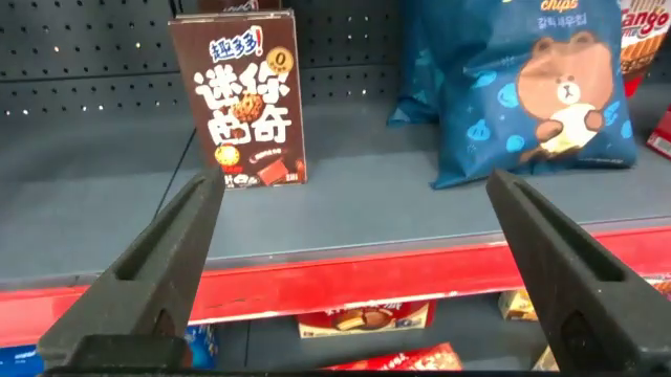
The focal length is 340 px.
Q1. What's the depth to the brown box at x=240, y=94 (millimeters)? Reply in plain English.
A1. The estimated depth of the brown box at x=240, y=94 from the camera is 296 millimetres.

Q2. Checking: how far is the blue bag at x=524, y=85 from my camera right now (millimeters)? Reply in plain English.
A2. The camera sees the blue bag at x=524, y=85 at a depth of 297 millimetres.

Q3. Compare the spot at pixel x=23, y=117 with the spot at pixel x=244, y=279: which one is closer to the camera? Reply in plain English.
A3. Of the spot at pixel x=23, y=117 and the spot at pixel x=244, y=279, nearest the camera position is the spot at pixel x=244, y=279.

